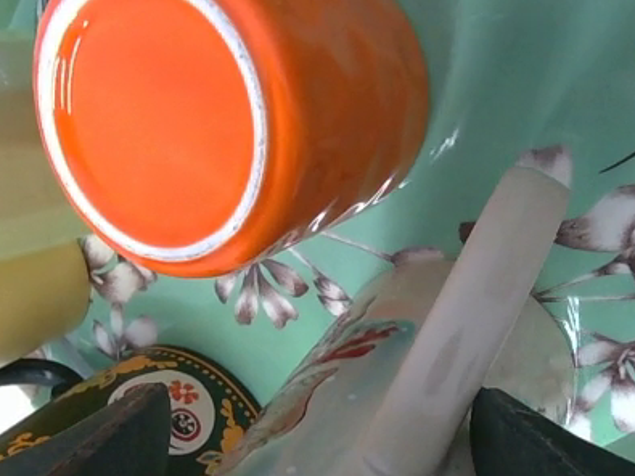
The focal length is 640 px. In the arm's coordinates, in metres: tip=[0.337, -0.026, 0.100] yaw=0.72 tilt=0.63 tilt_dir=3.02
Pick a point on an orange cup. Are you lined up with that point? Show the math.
Orange cup: pixel (232, 87)
Going straight down, the gripper lands at: (321, 399)
Offset right in the image ≈ -0.026 m
Offset up in the image ≈ 0.068 m
Image right, in the arm's axes = (cos(yaw), sin(yaw)) = (cos(0.72), sin(0.72)) = (0.752, 0.659)
Image up, in the arm's axes = (-sin(yaw), cos(yaw)) = (-0.659, 0.752)
Move = offset right × image right + offset up × image up = -0.026 × (0.752, 0.659) + 0.068 × (-0.659, 0.752) = (-0.064, 0.034) m
Target = tip + move = (0.337, -0.026) + (-0.064, 0.034) = (0.273, 0.008) m
Distance to move = √((-0.064)² + 0.034²) = 0.072 m
Lined up (within 0.02 m)? 0.072 ≥ 0.02, so no
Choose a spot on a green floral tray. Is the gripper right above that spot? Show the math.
Green floral tray: pixel (606, 65)
Going straight down, the gripper lands at: (321, 399)
Offset right in the image ≈ 0.044 m
Offset up in the image ≈ 0.072 m
Image right, in the arm's axes = (cos(yaw), sin(yaw)) = (cos(0.72), sin(0.72)) = (0.752, 0.659)
Image up, in the arm's axes = (-sin(yaw), cos(yaw)) = (-0.659, 0.752)
Move = offset right × image right + offset up × image up = 0.044 × (0.752, 0.659) + 0.072 × (-0.659, 0.752) = (-0.014, 0.083) m
Target = tip + move = (0.337, -0.026) + (-0.014, 0.083) = (0.323, 0.057) m
Distance to move = √((-0.014)² + 0.083²) = 0.084 m
Lined up (within 0.02 m)? 0.084 ≥ 0.02, so no
